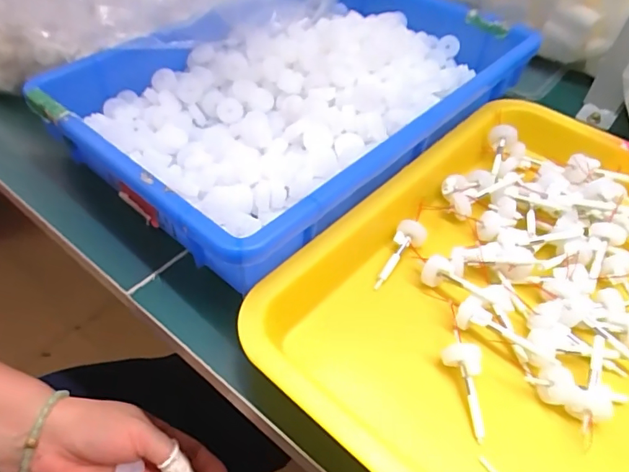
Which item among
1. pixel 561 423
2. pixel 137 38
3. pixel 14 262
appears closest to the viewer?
pixel 561 423

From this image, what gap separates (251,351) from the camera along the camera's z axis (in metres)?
0.24

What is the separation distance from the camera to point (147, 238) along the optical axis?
0.34 meters

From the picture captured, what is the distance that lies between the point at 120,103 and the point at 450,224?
0.915 feet

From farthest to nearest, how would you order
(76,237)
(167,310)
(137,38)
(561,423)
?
(137,38) → (76,237) → (167,310) → (561,423)

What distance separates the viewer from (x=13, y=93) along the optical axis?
17.11 inches

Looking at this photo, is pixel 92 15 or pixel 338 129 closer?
pixel 338 129

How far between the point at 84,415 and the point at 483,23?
47.9cm

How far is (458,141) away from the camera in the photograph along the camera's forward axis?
0.38 meters

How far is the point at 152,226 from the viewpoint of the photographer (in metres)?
0.34

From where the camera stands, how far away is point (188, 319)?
291 mm

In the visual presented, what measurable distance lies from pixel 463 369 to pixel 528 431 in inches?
1.76

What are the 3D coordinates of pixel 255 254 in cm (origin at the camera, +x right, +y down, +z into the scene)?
(-3.2, 1.0, 25.6)

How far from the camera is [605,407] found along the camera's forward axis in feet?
0.83

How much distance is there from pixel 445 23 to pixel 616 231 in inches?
10.59

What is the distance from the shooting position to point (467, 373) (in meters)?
0.26

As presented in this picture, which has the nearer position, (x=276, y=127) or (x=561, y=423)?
(x=561, y=423)

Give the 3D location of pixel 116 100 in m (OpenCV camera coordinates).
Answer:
(-0.163, -0.111, 0.389)

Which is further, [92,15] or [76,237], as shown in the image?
[92,15]

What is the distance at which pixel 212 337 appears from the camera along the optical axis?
11.14 inches

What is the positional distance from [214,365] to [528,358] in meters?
0.18

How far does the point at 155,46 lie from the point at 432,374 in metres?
0.34

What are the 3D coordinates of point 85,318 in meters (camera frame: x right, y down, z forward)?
(-0.522, 0.187, 1.064)
